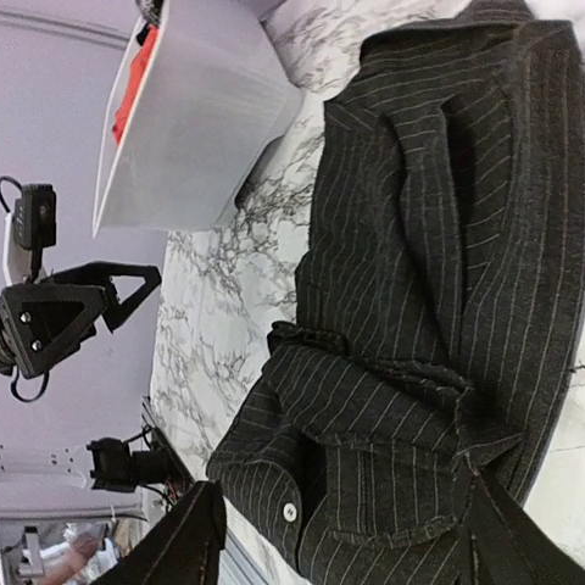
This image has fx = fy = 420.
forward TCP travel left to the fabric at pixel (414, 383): 0.126 meters
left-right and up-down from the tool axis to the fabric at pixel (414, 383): right by 0.051 meters, then down by 0.064 meters
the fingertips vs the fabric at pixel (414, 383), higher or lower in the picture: lower
